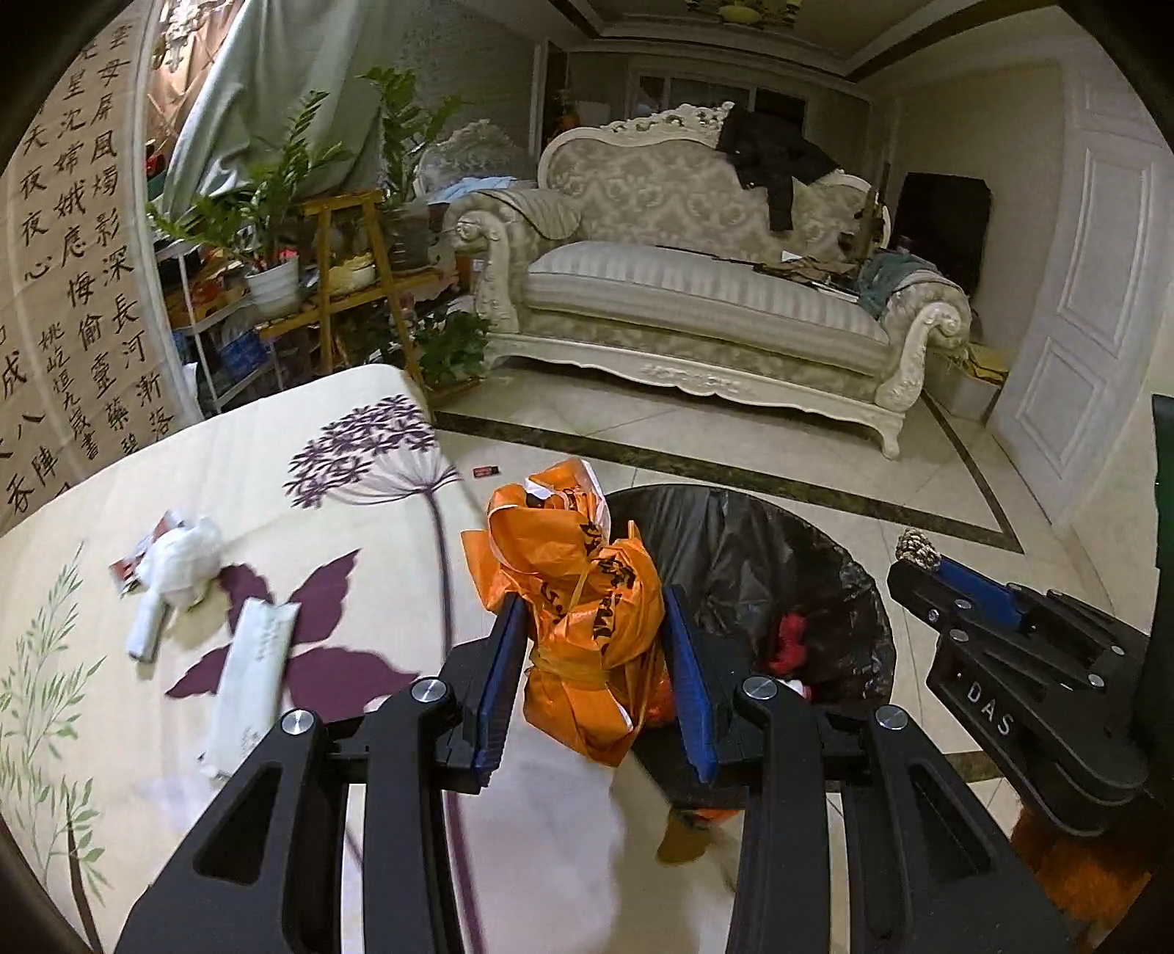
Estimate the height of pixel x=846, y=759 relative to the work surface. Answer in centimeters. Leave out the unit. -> 9.5
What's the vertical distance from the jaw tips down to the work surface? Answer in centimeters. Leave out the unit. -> 5.4
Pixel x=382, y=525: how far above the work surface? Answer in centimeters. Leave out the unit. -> 0.0
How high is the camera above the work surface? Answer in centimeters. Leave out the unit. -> 16.7
